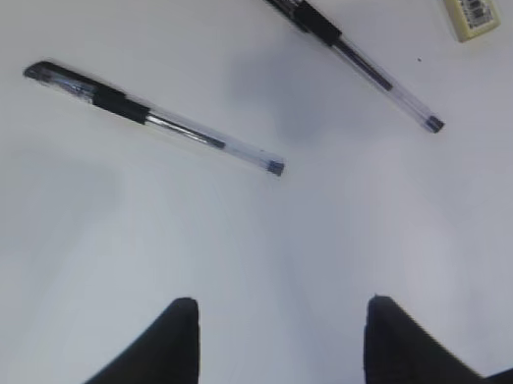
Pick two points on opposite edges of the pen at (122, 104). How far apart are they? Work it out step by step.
Real span: about 14.9 cm
Opposite edges: (30, 66), (283, 170)
Span in the image = sqrt((283 - 30)^2 + (170 - 66)^2) = 274 px
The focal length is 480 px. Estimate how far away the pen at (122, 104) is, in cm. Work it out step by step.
Distance = focal length * real span / span in the image = 480 * 14.9 / 274 = 26.1 cm
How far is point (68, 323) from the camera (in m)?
0.27
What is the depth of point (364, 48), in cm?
29.0
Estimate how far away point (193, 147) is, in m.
0.28
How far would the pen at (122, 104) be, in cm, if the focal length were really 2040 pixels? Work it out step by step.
Distance = focal length * real span / span in the image = 2040 * 14.9 / 274 = 110.9 cm
